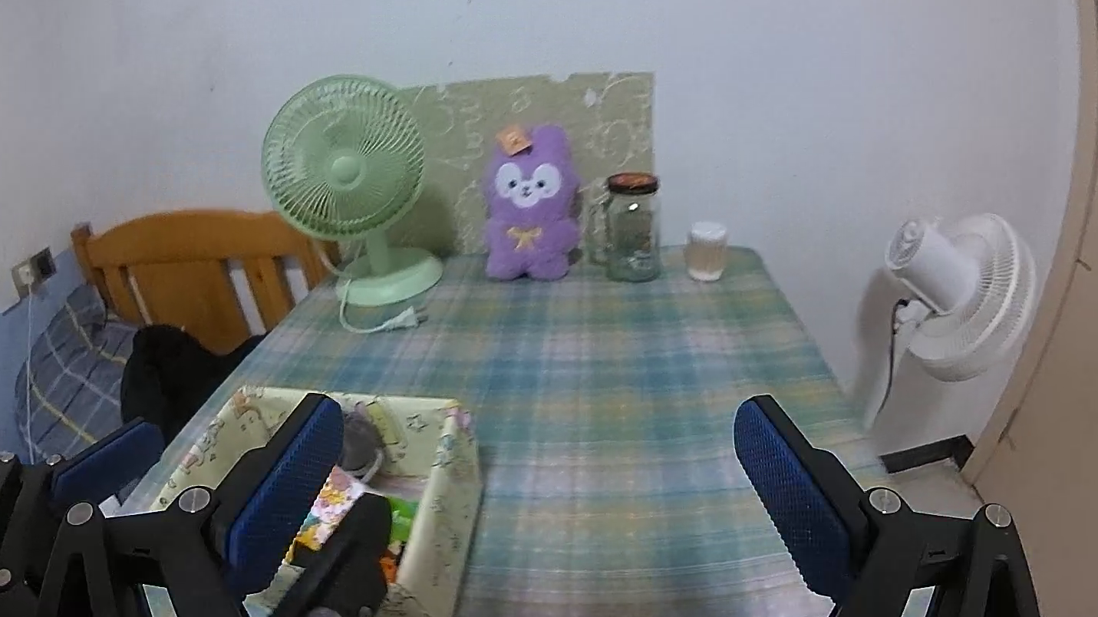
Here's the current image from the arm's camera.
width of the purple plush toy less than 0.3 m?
yes
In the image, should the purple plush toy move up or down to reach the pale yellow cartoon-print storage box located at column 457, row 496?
down
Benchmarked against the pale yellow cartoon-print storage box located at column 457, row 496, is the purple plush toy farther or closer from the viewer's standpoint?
farther
